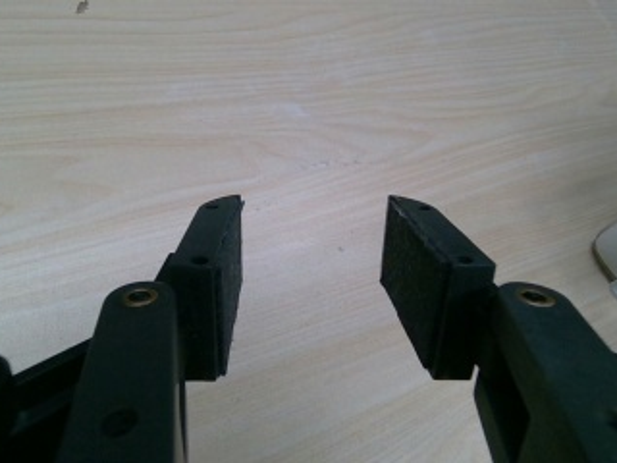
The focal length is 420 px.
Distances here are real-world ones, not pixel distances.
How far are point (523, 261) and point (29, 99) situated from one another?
281mm

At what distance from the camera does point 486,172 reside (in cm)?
27.7

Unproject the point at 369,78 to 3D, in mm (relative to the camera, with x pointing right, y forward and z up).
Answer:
(42, 297, 108)

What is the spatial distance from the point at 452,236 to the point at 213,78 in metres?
0.21

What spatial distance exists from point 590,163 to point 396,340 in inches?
9.18

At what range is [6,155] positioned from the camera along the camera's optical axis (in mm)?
186

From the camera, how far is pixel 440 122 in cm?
29.2

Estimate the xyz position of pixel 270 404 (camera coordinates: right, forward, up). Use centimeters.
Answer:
(-1.5, 16.3, -6.8)

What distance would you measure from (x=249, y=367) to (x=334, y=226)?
0.278 ft

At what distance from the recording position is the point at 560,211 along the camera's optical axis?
0.28 m

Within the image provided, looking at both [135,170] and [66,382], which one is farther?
[135,170]

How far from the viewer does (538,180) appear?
0.29m

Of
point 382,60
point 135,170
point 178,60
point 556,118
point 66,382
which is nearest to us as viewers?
point 66,382

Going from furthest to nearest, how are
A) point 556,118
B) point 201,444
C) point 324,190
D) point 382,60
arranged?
point 556,118
point 382,60
point 324,190
point 201,444

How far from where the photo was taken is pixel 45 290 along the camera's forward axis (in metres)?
0.16

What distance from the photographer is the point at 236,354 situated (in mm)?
169

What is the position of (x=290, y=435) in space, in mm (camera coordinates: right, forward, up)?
(-7, 159, -78)

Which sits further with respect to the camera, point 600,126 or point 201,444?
point 600,126

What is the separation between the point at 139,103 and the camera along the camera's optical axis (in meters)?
0.23

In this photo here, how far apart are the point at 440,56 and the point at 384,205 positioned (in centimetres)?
17.4

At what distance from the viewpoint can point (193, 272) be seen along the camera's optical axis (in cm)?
7.8

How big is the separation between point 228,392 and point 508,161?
0.782 feet

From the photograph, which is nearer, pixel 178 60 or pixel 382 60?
pixel 178 60
